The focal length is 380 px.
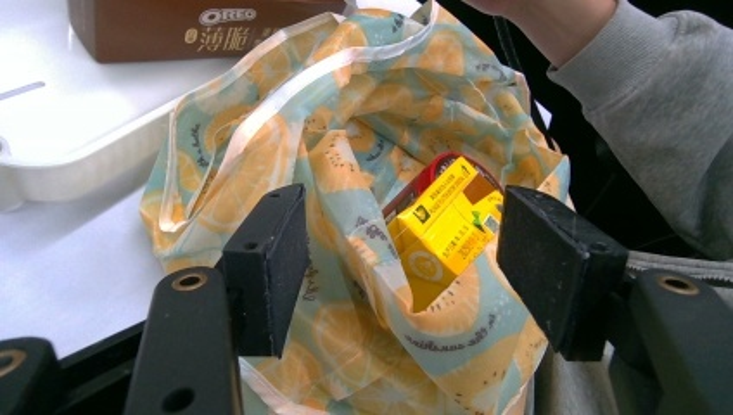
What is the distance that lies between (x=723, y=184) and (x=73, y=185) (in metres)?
0.427

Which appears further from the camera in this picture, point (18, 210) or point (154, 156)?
point (154, 156)

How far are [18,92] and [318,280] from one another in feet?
0.641

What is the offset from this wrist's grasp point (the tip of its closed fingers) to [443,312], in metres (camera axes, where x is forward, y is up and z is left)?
(0.006, -0.031, -0.014)

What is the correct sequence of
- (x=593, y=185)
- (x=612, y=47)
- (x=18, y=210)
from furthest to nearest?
(x=593, y=185), (x=612, y=47), (x=18, y=210)

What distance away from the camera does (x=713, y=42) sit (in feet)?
0.821

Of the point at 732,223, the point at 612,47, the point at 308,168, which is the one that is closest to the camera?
the point at 308,168

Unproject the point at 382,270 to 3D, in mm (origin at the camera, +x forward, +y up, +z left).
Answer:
(124, -21, -5)

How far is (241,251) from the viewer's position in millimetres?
72

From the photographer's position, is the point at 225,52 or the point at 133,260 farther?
the point at 225,52

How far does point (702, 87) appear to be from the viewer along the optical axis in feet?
0.848

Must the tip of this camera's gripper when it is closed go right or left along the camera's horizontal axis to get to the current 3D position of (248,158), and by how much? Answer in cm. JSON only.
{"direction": "left", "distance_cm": 5.6}

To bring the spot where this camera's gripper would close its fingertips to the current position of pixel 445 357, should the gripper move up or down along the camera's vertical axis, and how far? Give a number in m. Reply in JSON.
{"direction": "down", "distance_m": 0.049}

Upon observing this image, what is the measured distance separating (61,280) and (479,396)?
186mm

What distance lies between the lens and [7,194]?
0.540ft

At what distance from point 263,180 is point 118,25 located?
6.47 inches

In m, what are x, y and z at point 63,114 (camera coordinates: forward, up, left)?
(0.207, 0.051, 0.169)

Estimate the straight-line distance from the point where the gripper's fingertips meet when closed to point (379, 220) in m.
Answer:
0.027

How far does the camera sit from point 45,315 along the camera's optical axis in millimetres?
160

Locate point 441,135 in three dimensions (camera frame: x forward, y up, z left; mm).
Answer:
(318, 61, -63)

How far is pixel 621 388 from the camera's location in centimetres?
6.8

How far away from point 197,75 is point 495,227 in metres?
0.229

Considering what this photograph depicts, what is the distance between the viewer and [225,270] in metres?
0.073

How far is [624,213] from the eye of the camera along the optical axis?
0.487 m

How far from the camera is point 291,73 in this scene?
0.265 metres

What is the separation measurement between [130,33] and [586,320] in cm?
27.3

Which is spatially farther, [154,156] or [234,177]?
[154,156]
